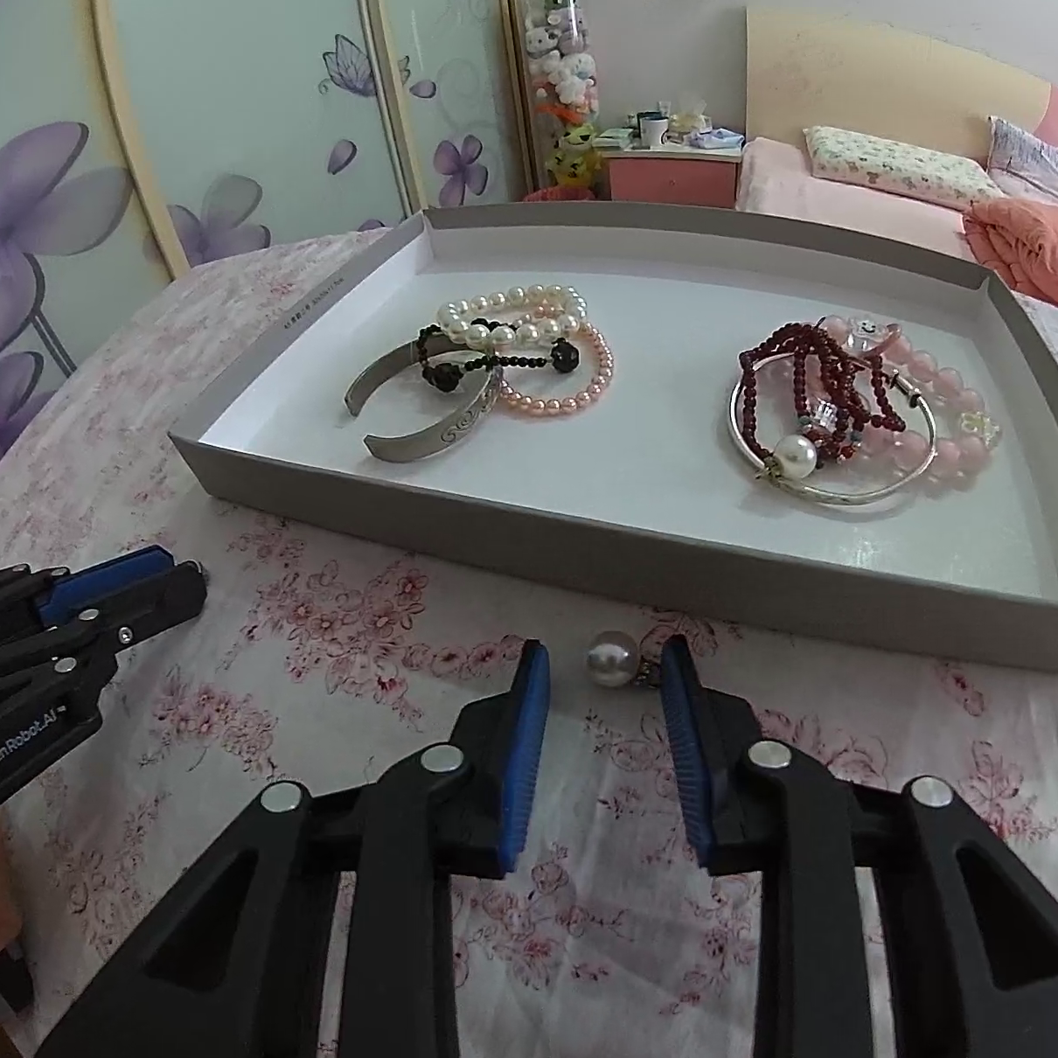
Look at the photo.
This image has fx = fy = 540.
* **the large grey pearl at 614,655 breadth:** 1.3 cm
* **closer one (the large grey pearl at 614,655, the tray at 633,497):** the large grey pearl
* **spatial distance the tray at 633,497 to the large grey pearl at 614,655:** 5.6 cm
